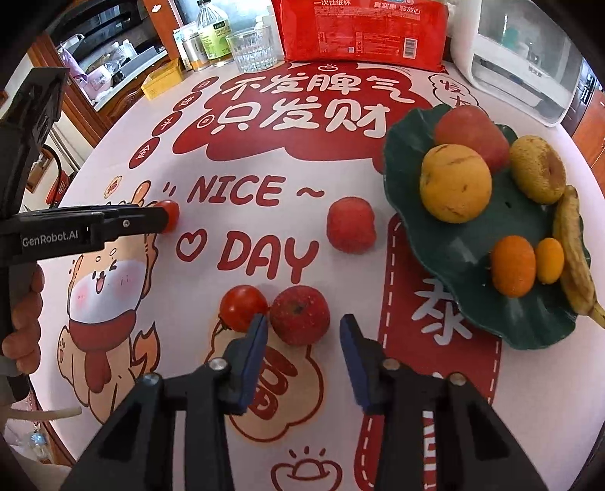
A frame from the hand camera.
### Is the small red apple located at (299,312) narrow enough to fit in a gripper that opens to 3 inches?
Yes

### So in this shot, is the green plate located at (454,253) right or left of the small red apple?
right

